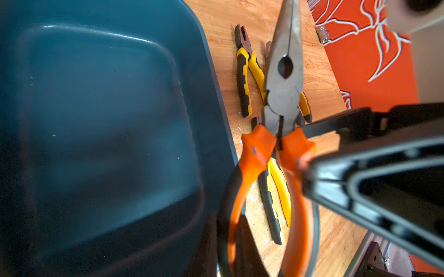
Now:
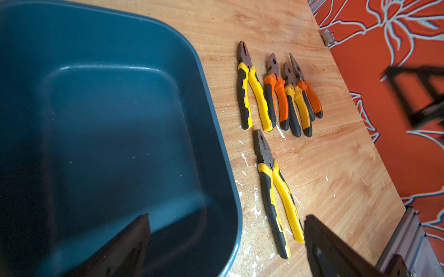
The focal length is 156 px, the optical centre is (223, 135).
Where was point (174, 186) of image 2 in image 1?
[171, 168]
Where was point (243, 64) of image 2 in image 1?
[243, 50]
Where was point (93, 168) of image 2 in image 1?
[81, 143]
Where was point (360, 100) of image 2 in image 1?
[348, 98]
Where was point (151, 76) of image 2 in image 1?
[148, 49]
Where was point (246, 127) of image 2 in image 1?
[246, 114]
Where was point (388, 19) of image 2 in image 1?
[379, 21]
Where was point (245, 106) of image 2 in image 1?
[246, 93]
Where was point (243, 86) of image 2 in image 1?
[244, 73]
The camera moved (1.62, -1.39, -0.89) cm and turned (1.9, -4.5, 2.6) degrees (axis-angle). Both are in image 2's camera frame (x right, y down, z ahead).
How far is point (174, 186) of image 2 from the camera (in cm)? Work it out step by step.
Same point in image 1: (171, 168)
Lens distortion: small
Without the rotation = (171, 168) rotated by (-1.9, 4.5, -2.6) degrees = (186, 175)
Parallax in x = 186 - 174 = 12 px
Pixels from centre = 186 - 223 = -37 px
Depth = (focal length * move right - pixels from centre * move ahead) / parallax = (156 * 1.62 - (-37) * (-0.89)) / 12 = (252.72 - 32.93) / 12 = 219.79 / 12 = 18.3 cm
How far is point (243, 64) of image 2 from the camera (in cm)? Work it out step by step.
Same point in image 1: (243, 50)
Lens distortion: small, but non-square pixels can throw off triangulation
Depth by eye: about 29.1 cm
